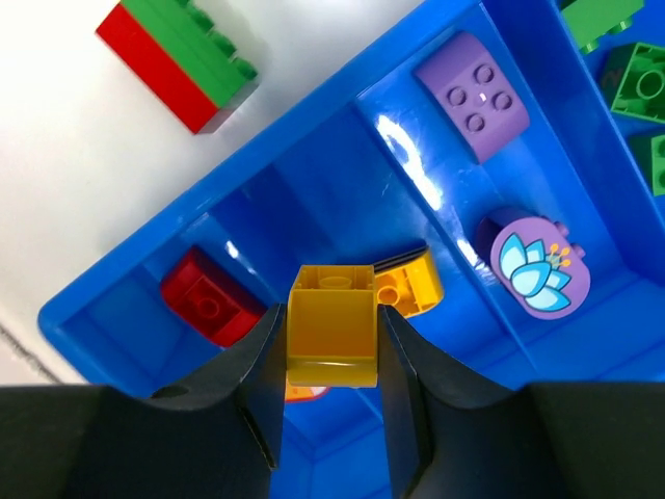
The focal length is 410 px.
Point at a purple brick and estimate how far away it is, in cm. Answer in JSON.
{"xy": [462, 75], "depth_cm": 19.6}
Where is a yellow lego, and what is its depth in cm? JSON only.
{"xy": [330, 314], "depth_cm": 14.2}
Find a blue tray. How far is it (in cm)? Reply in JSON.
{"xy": [366, 174], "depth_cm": 23.3}
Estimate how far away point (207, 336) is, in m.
0.245
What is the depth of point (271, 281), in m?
0.253
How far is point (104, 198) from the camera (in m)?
0.245
